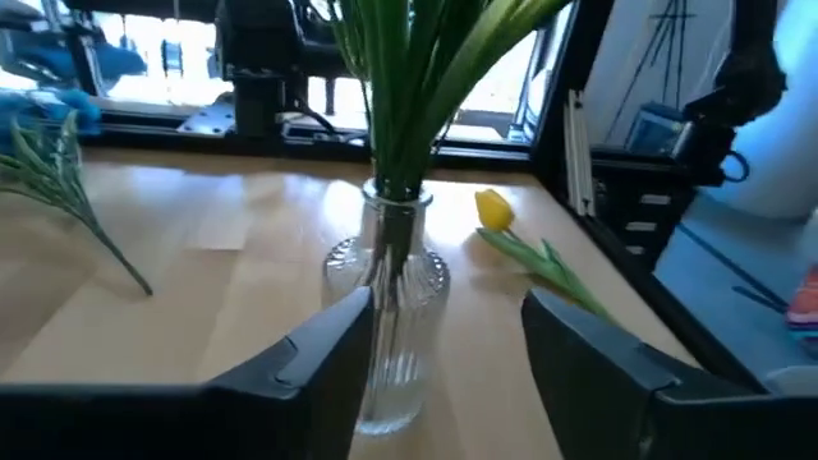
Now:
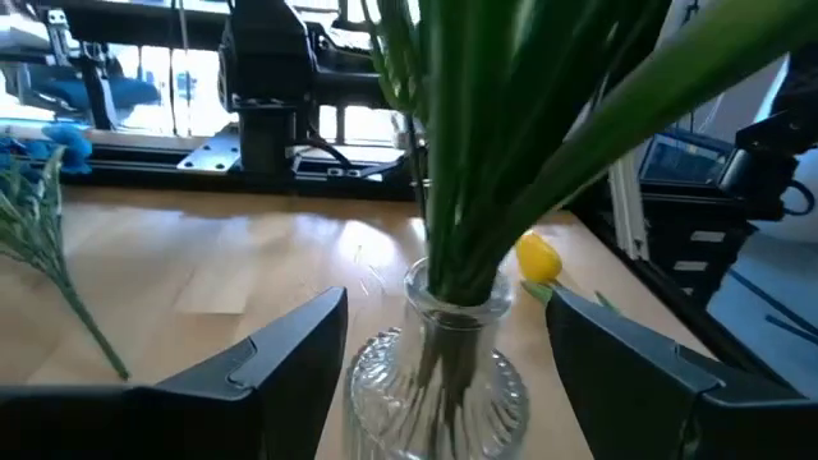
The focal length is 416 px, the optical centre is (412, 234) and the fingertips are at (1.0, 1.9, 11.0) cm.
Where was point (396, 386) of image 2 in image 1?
[361, 268]
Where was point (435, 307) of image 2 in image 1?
[377, 204]
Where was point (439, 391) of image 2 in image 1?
[387, 267]
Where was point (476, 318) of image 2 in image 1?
[409, 208]
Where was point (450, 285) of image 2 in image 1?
[390, 186]
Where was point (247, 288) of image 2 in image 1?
[244, 231]
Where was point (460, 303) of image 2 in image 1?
[399, 199]
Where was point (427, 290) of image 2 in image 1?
[376, 194]
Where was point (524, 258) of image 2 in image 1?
[483, 210]
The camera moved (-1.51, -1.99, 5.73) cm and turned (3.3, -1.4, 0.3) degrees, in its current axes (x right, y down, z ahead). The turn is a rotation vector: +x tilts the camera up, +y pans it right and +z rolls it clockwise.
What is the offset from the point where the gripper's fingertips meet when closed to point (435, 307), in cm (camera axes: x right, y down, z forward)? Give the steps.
In image 1: (377, 204)
Lens distortion: small
With the camera's turn undone = (377, 204) rotated by (-3.3, 1.4, -0.3) degrees = (387, 228)
Parallax in y = 228 - 307 = -79 px
Pixels from centre = 228 - 234 = -6 px
Depth = (focal length * move down - pixels from centre * move ahead) / parallax = (416 * (-1.99) - (-6) * 5.73) / (-79) = (-827.84 - (-34.38)) / (-79) = -793.46 / (-79) = 10.0 cm
Right of the camera = (x - centre x) * depth / focal length = (435 - 412) * 10.0 / 416 = 0.6 cm
Down from the camera = (y - centre y) * depth / focal length = (307 - 234) * 10.0 / 416 = 1.8 cm
Offset = (right, down, depth) - fingertips = (0.6, 1.8, 10.0) - (1.0, 1.9, 11.0) = (-0.4, -0.1, -1.0) cm
Would closing now pinch that exact spot? yes
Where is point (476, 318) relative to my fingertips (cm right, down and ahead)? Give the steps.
In image 1: (409, 208)
Lens distortion: small
With the camera's turn undone = (409, 208) rotated by (-3.3, 1.4, -0.3) degrees = (419, 232)
Parallax in y = 232 - 318 = -86 px
Pixels from centre = 232 - 234 = -2 px
Depth = (focal length * move down - pixels from centre * move ahead) / parallax = (416 * (-1.99) - (-2) * 5.73) / (-86) = (-827.84 - (-11.46)) / (-86) = -816.38 / (-86) = 9.5 cm
Right of the camera = (x - centre x) * depth / focal length = (476 - 412) * 9.5 / 416 = 1.5 cm
Down from the camera = (y - centre y) * depth / focal length = (318 - 234) * 9.5 / 416 = 1.9 cm
Offset = (right, down, depth) - fingertips = (1.5, 1.9, 9.5) - (1.0, 1.9, 11.0) = (0.5, 0.0, -1.5) cm
Would closing now pinch that exact spot? yes
